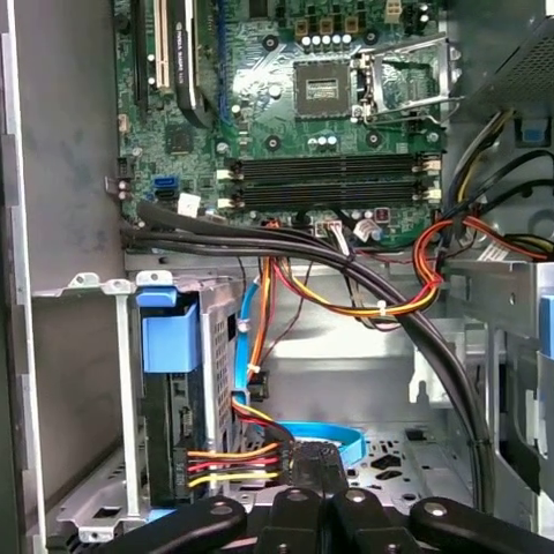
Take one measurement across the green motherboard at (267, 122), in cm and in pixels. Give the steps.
True span ≈ 24.0 cm
Opposite edges: (118, 122), (438, 122)
Span in the image = 438 − 118 = 320 px
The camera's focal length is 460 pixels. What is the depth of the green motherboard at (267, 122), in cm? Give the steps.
Distance = focal length × true span ÷ span in the image = 460 × 24.0 ÷ 320 = 34.5 cm
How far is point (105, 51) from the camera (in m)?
0.338
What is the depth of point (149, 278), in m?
0.210
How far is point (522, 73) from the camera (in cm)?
25.2
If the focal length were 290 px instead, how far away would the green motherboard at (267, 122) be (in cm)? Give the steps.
Distance = focal length × true span ÷ span in the image = 290 × 24.0 ÷ 320 = 21.8 cm
